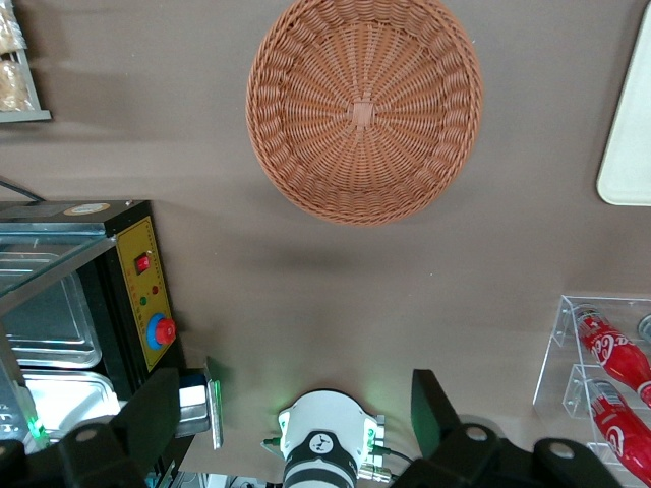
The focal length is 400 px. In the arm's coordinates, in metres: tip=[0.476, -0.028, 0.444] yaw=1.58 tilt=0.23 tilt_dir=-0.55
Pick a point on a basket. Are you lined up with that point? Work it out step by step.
Basket: at (364, 92)
Where the gripper would land: (353, 180)
Error right in the picture ≈ 0.013 m
Error up in the picture ≈ 0.118 m
Picture right, in the arm's axes = (cos(yaw), sin(yaw)) = (cos(1.58), sin(1.58)) = (-0.009, 1.000)
Picture up, in the arm's axes = (-sin(yaw), cos(yaw)) = (-1.000, -0.009)
Move = error right * picture right + error up * picture up = 0.013 * (-0.009, 1.000) + 0.118 * (-1.000, -0.009) = (-0.118, 0.012) m
New position = tip + move = (0.476, -0.028) + (-0.118, 0.012) = (0.358, -0.016) m
Distance to move = sqrt((-0.118)^2 + 0.012^2) = 0.119 m
Lined up (within 0.02 m)? 0.119 >= 0.02, so no
